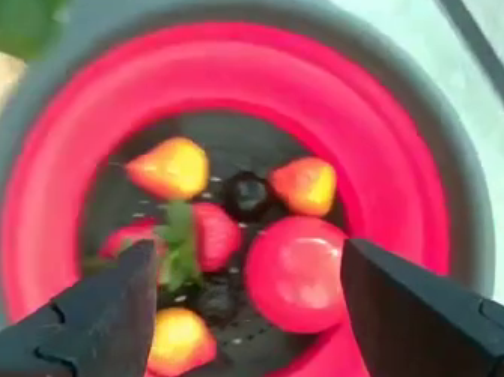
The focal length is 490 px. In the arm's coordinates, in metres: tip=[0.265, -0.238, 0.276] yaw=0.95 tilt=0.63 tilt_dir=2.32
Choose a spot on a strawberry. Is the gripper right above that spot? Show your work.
Strawberry: pixel (218, 230)
Spot straight below the gripper: (198, 289)
Offset right in the picture ≈ 0.008 m
Offset up in the picture ≈ 0.027 m
Picture right, in the arm's axes = (cos(yaw), sin(yaw)) = (cos(0.95), sin(0.95)) = (0.582, 0.813)
Picture up, in the arm's axes = (-sin(yaw), cos(yaw)) = (-0.813, 0.582)
Move = offset right × picture right + offset up × picture up = 0.008 × (0.582, 0.813) + 0.027 × (-0.813, 0.582) = (-0.017, 0.022) m
New position = tip + move = (0.265, -0.238) + (-0.017, 0.022) = (0.248, -0.216) m
Distance to move = √((-0.017)² + 0.022²) = 0.028 m
Lined up (within 0.02 m)? 0.028 ≥ 0.02, so no
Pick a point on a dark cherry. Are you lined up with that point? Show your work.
Dark cherry: pixel (248, 199)
Spot straight below the gripper: (198, 289)
Offset right in the picture ≈ 0.024 m
Offset up in the picture ≈ 0.044 m
Picture right, in the arm's axes = (cos(yaw), sin(yaw)) = (cos(0.95), sin(0.95)) = (0.582, 0.813)
Picture up, in the arm's axes = (-sin(yaw), cos(yaw)) = (-0.813, 0.582)
Move = offset right × picture right + offset up × picture up = 0.024 × (0.582, 0.813) + 0.044 × (-0.813, 0.582) = (-0.022, 0.045) m
New position = tip + move = (0.265, -0.238) + (-0.022, 0.045) = (0.243, -0.193) m
Distance to move = √((-0.022)² + 0.045²) = 0.050 m
Lined up (within 0.02 m)? 0.050 ≥ 0.02, so no
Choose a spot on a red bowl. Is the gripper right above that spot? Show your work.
Red bowl: pixel (252, 69)
Spot straight below the gripper: (198, 289)
Offset right in the picture ≈ 0.020 m
Offset up in the picture ≈ 0.099 m
Picture right, in the arm's axes = (cos(yaw), sin(yaw)) = (cos(0.95), sin(0.95)) = (0.582, 0.813)
Picture up, in the arm's axes = (-sin(yaw), cos(yaw)) = (-0.813, 0.582)
Move = offset right × picture right + offset up × picture up = 0.020 × (0.582, 0.813) + 0.099 × (-0.813, 0.582) = (-0.069, 0.074) m
New position = tip + move = (0.265, -0.238) + (-0.069, 0.074) = (0.196, -0.164) m
Distance to move = √((-0.069)² + 0.074²) = 0.101 m
Lined up (within 0.02 m)? 0.101 ≥ 0.02, so no
